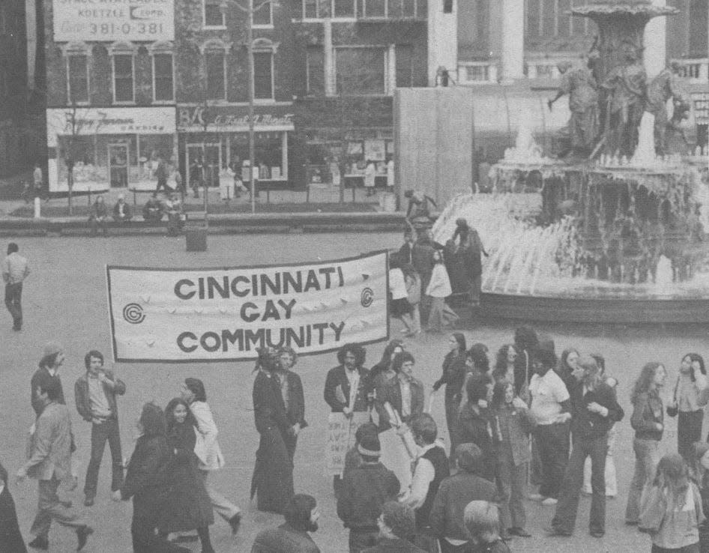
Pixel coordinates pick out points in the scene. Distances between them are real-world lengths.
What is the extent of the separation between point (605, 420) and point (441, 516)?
247cm

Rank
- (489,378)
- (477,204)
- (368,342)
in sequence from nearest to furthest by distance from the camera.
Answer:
(489,378) < (368,342) < (477,204)

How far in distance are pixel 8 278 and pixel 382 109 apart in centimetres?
3226

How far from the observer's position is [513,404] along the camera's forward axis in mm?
11852

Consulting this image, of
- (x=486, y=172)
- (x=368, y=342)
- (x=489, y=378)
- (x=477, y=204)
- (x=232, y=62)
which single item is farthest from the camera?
(x=232, y=62)

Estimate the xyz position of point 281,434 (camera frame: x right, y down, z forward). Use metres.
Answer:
(-0.57, 1.23, 12.33)

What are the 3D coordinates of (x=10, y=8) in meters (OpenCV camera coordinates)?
(-13.53, -10.52, 61.94)

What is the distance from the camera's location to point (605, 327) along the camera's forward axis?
21.2 metres

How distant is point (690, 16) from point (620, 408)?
143ft

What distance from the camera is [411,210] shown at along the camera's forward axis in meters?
30.8

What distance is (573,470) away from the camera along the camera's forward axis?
461 inches

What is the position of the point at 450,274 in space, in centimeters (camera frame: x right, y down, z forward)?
(133, -3, 2178)

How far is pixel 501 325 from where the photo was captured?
71.2ft

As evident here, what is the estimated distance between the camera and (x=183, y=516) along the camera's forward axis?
10.8 metres

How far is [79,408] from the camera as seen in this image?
41.7 feet

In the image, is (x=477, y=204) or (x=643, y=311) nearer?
(x=643, y=311)

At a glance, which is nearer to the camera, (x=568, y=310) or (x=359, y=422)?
(x=359, y=422)

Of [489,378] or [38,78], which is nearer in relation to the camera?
[489,378]

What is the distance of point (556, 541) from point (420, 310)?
10.0 meters

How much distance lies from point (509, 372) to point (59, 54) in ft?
138

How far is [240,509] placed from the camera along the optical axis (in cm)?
1256

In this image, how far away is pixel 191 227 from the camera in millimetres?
32750

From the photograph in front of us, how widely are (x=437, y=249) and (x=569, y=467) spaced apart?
9.90 metres
